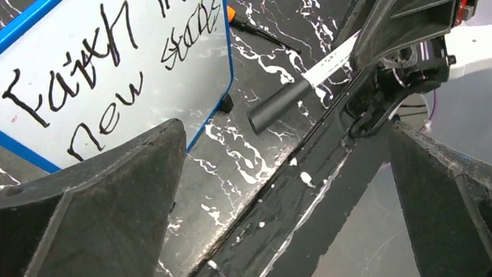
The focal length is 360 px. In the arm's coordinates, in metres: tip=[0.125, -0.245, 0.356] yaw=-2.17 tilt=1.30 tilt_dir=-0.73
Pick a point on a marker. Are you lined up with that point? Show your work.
Marker: pixel (274, 106)
Where the gripper would land, going straight down: (177, 198)
Offset right in the picture ≈ 0.008 m
Offset up in the picture ≈ 0.021 m
Picture right, in the arm's axes = (cos(yaw), sin(yaw)) = (cos(-2.17), sin(-2.17)) = (-0.564, -0.826)
Picture up, in the arm's axes = (-sin(yaw), cos(yaw)) = (0.826, -0.564)
Move = offset right × picture right + offset up × picture up = 0.008 × (-0.564, -0.826) + 0.021 × (0.826, -0.564) = (0.013, -0.018) m
New position = tip + move = (0.125, -0.245) + (0.013, -0.018) = (0.138, -0.263) m
Length of the move = √(0.013² + (-0.018)²) = 0.022 m
Lined up (within 0.02 m)? 0.022 ≥ 0.02, so no
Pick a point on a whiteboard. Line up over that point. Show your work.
Whiteboard: pixel (106, 63)
Where the gripper would land, going straight down: (177, 198)
Offset right in the picture ≈ -0.082 m
Offset up in the picture ≈ 0.064 m
Picture right, in the arm's axes = (cos(yaw), sin(yaw)) = (cos(-2.17), sin(-2.17)) = (-0.564, -0.826)
Picture up, in the arm's axes = (-sin(yaw), cos(yaw)) = (0.826, -0.564)
Move = offset right × picture right + offset up × picture up = -0.082 × (-0.564, -0.826) + 0.064 × (0.826, -0.564) = (0.099, 0.032) m
New position = tip + move = (0.125, -0.245) + (0.099, 0.032) = (0.224, -0.213) m
Length of the move = √(0.099² + 0.032²) = 0.104 m
Lined up before moving (within 0.02 m)? 0.104 ≥ 0.02, so no
